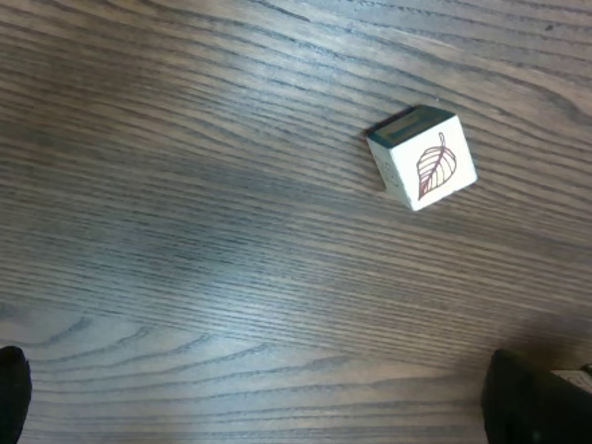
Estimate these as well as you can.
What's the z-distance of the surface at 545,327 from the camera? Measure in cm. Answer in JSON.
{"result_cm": 26.8}

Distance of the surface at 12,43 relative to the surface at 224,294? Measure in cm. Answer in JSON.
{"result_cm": 14.5}

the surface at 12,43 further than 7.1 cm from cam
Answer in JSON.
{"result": true}

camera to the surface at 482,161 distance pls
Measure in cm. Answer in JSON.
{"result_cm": 22.0}

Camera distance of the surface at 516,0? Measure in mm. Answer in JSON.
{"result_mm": 195}

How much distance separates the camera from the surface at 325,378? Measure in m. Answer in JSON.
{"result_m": 0.253}

